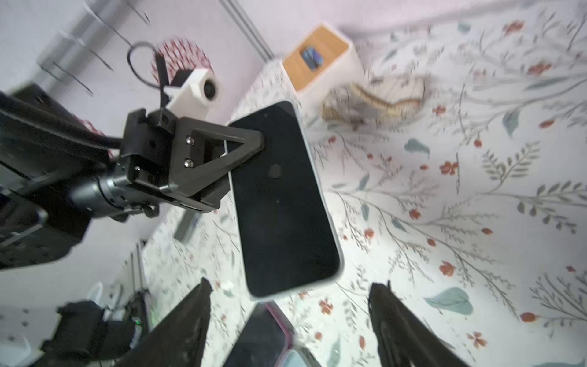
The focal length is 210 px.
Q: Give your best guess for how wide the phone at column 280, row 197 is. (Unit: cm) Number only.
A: 6.6
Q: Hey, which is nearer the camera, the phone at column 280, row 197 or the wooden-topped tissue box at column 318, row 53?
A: phone
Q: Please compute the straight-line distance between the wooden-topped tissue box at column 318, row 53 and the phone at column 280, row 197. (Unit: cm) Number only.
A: 35.3
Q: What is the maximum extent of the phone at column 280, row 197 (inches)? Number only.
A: 5.5
